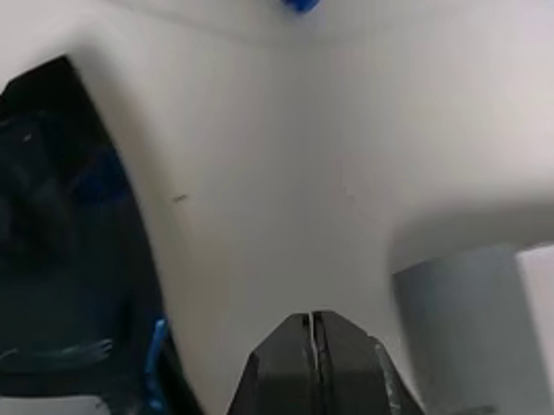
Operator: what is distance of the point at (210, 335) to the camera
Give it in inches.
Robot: It's roughly 7 in from the lens.
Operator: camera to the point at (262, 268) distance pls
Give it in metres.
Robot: It's 0.19 m away.
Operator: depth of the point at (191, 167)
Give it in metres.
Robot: 0.19 m, roughly.
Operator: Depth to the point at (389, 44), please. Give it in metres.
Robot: It's about 0.21 m away.
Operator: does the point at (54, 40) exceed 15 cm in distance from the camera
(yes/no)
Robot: yes
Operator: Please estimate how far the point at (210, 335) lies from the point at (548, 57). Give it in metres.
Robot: 0.11 m or so.
